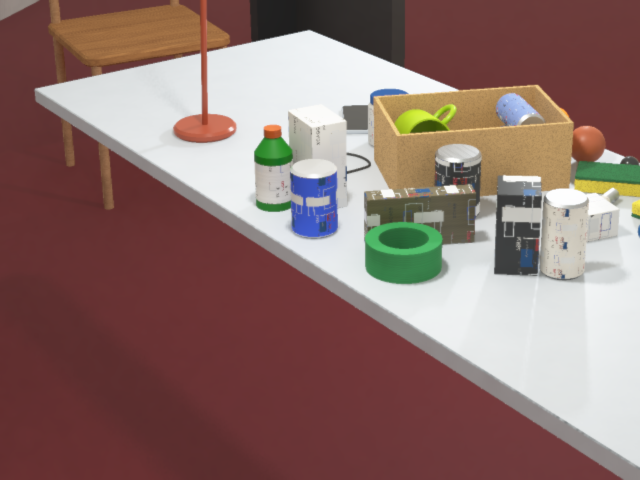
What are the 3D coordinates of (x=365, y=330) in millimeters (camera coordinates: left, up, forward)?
(-110, -218, 3303)

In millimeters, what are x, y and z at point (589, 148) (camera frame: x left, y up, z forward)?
(-471, 160, 2398)

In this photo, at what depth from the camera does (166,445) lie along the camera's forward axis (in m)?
2.87

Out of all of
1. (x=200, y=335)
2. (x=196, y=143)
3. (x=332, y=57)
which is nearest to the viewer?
(x=196, y=143)

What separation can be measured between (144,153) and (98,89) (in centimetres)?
39.5

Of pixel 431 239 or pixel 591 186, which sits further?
pixel 591 186

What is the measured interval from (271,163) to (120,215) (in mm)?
1785

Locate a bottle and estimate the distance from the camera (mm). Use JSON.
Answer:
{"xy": [273, 171], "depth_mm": 2239}

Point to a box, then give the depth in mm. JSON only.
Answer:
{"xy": [425, 209], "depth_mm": 2114}

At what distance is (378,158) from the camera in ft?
7.96

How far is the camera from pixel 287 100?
2773mm

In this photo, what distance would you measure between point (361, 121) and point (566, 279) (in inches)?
28.71

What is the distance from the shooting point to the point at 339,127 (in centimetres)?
222.0

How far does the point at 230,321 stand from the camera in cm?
335.6

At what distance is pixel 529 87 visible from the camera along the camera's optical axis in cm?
245.6

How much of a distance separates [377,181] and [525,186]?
41.6 centimetres

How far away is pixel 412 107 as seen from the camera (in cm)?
243.6

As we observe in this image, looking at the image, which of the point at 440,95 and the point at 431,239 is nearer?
the point at 431,239

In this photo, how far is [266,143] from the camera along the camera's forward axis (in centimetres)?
223.7
